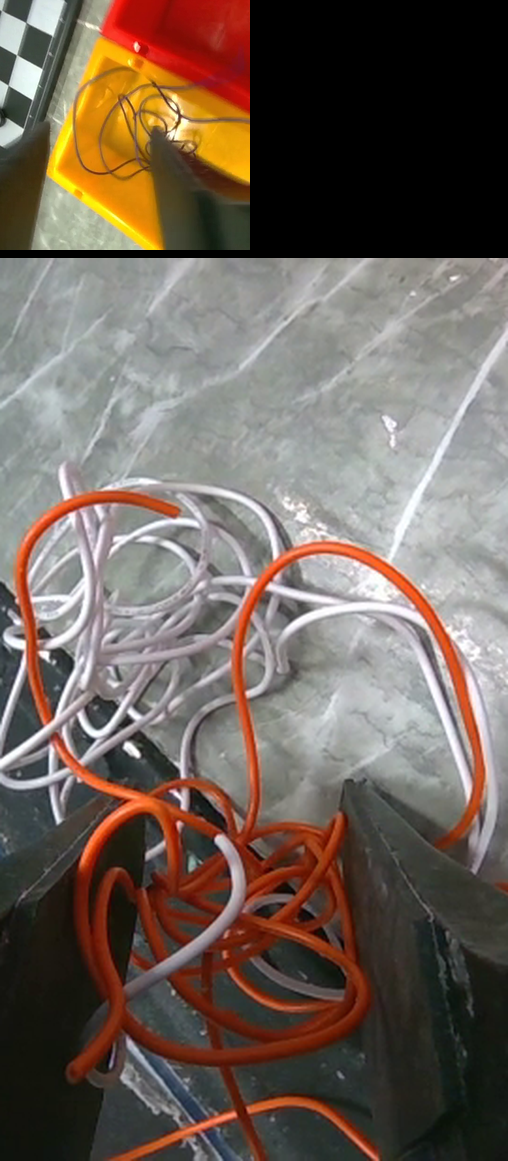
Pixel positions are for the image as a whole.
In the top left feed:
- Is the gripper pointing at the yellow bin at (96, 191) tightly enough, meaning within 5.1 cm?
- No
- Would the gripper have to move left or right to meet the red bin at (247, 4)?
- Right
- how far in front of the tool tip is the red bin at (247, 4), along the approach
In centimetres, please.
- 12.0 cm
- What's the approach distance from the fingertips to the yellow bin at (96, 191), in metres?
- 0.006 m
